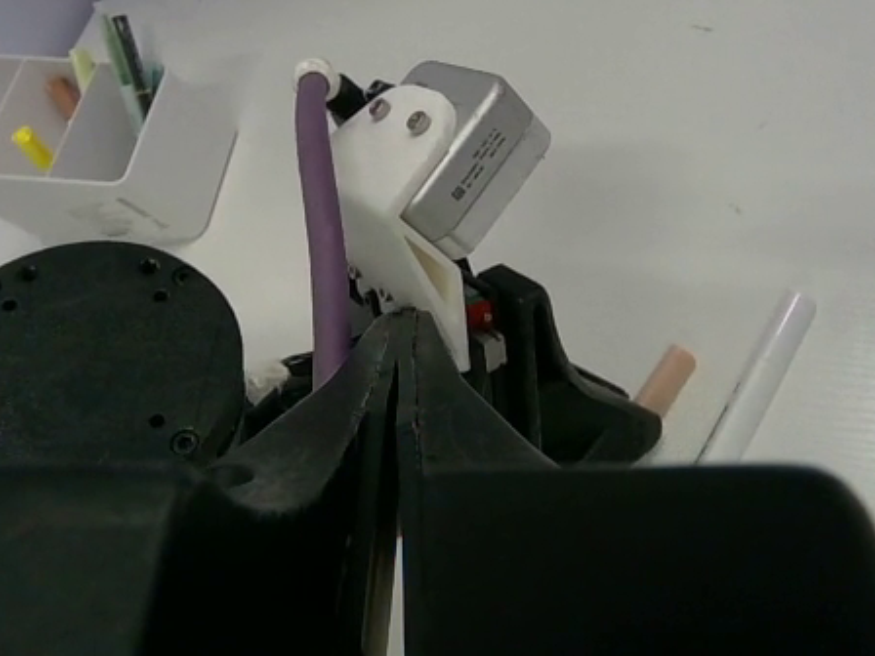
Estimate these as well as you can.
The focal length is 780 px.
Current distance from fingertips to the yellow-capped marker at 34,149? I need it in centimeters.

43.7 centimetres

